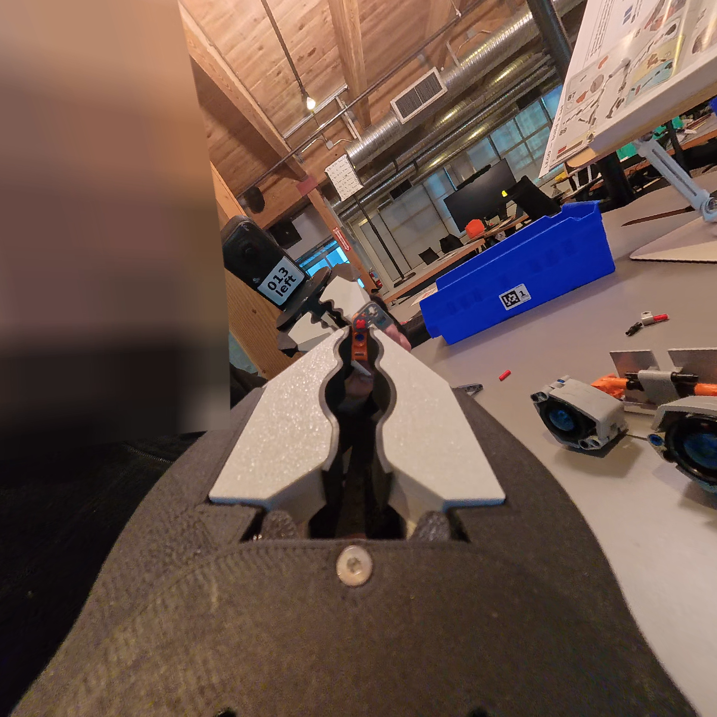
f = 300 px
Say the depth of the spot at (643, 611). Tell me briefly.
0.124m.
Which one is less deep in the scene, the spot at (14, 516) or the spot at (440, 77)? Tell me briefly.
The spot at (14, 516) is closer.
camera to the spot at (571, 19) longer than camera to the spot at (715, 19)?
Yes
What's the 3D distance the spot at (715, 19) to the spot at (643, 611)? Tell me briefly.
Straight line: 0.485m.
